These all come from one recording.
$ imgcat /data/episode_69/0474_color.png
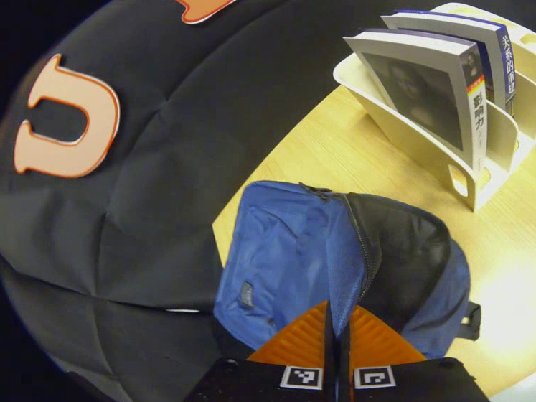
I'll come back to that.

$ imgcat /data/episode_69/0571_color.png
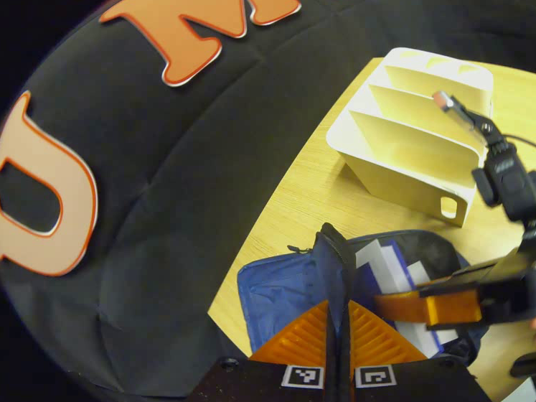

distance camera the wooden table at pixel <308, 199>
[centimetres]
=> 55.2 centimetres
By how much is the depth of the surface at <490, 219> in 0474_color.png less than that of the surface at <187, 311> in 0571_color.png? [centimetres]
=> 32.6 centimetres
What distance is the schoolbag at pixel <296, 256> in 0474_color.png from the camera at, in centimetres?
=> 33.8 centimetres
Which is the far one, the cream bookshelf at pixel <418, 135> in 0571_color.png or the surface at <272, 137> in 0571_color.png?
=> the surface at <272, 137> in 0571_color.png
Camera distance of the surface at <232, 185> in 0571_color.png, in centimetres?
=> 52.3 centimetres
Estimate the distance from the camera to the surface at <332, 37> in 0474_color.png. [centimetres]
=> 38.7 centimetres
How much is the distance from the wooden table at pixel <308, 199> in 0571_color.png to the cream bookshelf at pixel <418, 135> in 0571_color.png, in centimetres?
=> 31.2 centimetres
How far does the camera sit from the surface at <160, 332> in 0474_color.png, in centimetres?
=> 53.1 centimetres
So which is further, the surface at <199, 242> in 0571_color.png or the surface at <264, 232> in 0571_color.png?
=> the surface at <264, 232> in 0571_color.png
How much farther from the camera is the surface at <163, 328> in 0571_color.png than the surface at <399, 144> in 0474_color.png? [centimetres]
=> 13.5 centimetres
